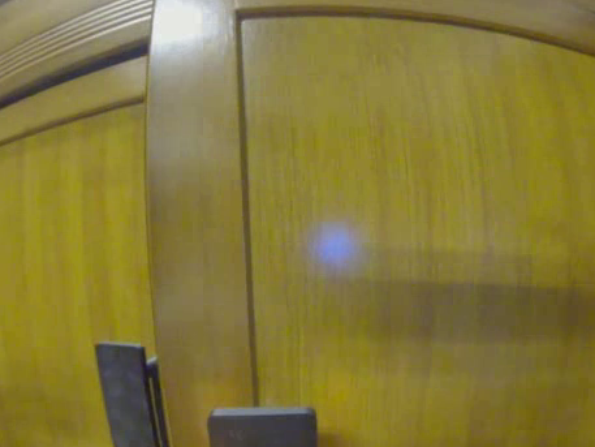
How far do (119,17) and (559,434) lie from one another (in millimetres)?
275

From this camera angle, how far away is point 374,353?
12.9cm

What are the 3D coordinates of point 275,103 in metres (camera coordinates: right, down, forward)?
(-0.007, -0.046, 0.137)

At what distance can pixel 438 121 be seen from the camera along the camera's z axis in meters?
0.13

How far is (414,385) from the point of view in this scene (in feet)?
0.41

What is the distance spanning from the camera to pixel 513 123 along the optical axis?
129mm

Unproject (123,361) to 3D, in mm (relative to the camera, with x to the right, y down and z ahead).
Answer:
(-64, 55, 135)

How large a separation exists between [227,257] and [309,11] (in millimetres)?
107

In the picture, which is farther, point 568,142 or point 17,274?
point 17,274

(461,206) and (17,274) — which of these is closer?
(461,206)

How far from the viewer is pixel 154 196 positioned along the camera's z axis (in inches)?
5.28

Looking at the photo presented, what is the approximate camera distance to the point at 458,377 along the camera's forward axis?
0.410 feet

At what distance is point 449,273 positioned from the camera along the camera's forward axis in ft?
0.42

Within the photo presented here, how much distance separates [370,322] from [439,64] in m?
0.10

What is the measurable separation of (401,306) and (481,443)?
2.67 inches

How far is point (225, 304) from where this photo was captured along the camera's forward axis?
0.13m

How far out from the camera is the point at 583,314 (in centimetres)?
12.2

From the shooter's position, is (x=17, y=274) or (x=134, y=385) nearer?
(x=134, y=385)

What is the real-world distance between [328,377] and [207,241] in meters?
0.07

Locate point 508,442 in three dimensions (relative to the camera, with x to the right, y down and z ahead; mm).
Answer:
(82, 87, 121)

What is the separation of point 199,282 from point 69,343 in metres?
0.10
